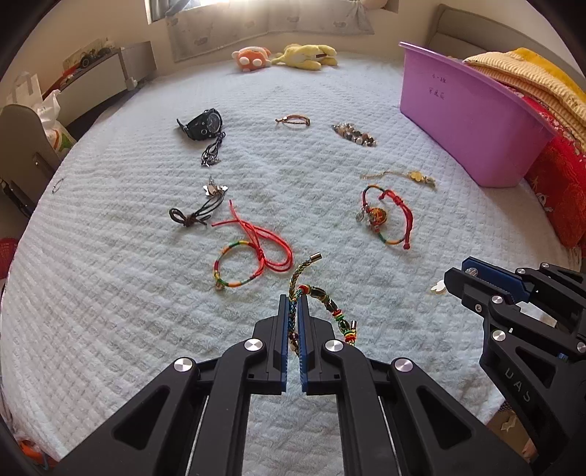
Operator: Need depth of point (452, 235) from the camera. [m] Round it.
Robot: 0.22 m
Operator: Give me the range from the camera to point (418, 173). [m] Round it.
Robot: 0.28 m
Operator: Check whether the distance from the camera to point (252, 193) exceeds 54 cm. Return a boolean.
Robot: False
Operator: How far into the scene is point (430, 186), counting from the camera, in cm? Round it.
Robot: 27 cm
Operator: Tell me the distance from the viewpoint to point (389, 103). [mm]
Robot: 461 mm
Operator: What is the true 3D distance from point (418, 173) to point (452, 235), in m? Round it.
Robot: 0.11 m
